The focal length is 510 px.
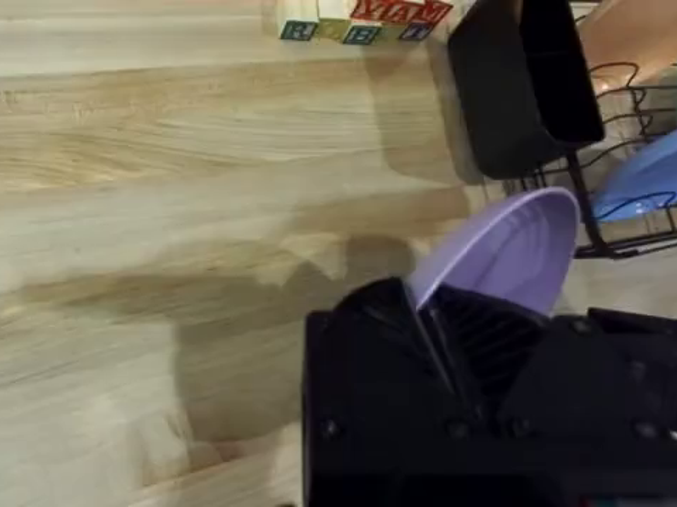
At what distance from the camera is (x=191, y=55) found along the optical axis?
43.3 cm

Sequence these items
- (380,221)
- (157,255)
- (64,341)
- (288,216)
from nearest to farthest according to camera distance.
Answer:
(64,341), (157,255), (288,216), (380,221)

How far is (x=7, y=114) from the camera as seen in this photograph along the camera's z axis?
1.211 ft

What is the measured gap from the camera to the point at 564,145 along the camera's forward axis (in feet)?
1.295

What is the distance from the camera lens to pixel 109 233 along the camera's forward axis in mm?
379

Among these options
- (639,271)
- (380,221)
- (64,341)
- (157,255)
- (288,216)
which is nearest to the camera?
(64,341)

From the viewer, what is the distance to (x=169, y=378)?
0.376 m

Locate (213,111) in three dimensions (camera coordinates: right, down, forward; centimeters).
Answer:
(-10.6, -12.0, 43.0)

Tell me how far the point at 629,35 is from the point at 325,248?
1.226ft

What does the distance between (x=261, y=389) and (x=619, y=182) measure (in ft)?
1.148

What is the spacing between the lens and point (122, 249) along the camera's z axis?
380mm

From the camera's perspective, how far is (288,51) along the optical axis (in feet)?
1.532

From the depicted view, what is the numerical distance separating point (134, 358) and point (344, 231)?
0.202 metres

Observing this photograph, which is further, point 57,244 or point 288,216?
point 288,216

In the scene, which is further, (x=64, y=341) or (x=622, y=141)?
(x=622, y=141)

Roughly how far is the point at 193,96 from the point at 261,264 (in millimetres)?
153

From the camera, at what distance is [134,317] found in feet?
1.229

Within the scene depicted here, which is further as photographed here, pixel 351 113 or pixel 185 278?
pixel 351 113

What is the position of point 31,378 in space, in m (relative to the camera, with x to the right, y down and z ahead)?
(-0.215, 0.087, 0.342)

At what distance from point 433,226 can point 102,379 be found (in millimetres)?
312

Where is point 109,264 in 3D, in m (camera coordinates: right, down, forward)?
(-0.173, 0.008, 0.375)

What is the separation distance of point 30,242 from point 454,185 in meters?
0.371

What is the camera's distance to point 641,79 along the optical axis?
582 mm
